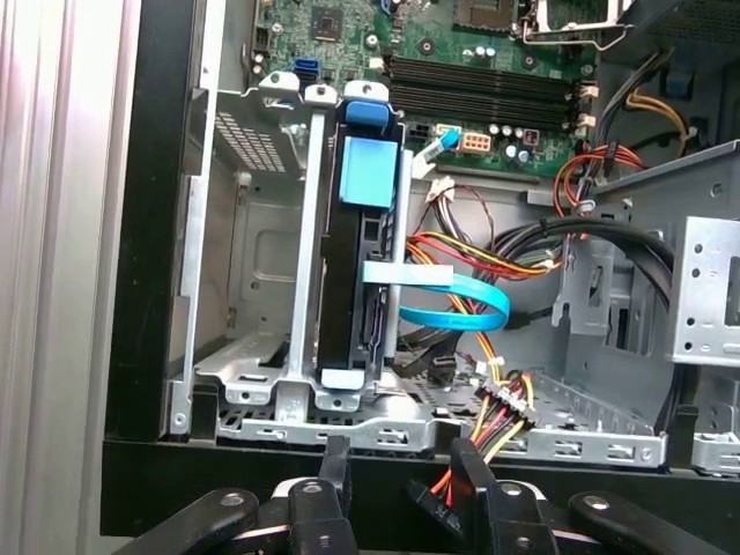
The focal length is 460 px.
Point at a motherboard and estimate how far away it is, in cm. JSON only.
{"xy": [453, 64], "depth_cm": 32.2}
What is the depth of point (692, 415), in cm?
17.9
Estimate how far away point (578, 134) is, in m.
0.329
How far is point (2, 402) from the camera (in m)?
0.322
